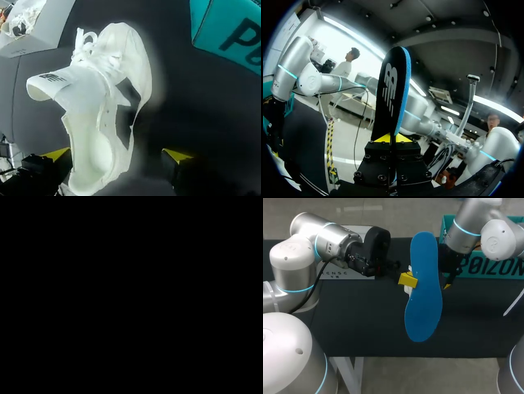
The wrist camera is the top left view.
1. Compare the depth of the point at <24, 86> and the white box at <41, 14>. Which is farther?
The point at <24, 86>.
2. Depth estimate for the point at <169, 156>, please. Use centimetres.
9.0 centimetres.
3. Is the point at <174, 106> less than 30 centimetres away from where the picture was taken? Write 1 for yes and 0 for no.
1
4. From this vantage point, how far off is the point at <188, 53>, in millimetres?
214 millimetres.
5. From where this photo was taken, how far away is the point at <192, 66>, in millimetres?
211 millimetres.
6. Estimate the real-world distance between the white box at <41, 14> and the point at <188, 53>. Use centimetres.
33.7 centimetres.
